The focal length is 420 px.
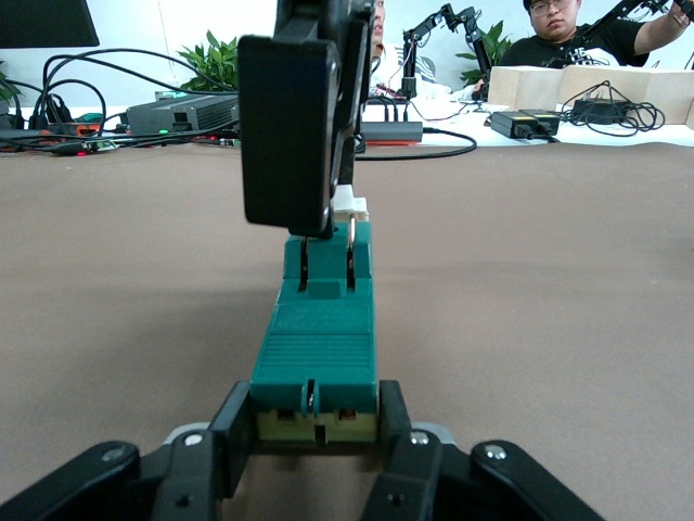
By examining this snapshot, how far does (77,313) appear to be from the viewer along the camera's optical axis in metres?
0.234

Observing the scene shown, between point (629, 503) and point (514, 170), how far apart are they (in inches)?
16.34

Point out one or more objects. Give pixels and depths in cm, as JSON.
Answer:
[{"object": "load switch", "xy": [316, 347], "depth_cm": 15.5}]

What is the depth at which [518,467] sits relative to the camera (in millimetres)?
103

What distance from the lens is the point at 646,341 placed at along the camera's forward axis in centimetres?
20.1

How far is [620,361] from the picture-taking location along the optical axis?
0.188 meters

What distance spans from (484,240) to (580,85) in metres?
0.783

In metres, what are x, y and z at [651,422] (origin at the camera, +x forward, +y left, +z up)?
(0.157, -0.113, -0.059)

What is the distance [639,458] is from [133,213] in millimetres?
397

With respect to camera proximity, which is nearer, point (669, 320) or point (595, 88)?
point (669, 320)

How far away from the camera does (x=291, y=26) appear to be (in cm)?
13.1

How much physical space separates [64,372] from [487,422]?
18.5 cm

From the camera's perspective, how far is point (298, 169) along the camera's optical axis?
0.135 metres

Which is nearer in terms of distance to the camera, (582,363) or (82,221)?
(582,363)

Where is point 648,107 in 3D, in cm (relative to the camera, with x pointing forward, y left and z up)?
(74.6, -53.5, 28.2)

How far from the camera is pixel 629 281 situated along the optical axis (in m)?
0.251

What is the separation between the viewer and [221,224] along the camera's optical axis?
0.352 meters

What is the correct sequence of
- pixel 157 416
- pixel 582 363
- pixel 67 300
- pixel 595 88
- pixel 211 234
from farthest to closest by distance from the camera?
pixel 595 88 > pixel 211 234 > pixel 67 300 > pixel 582 363 > pixel 157 416
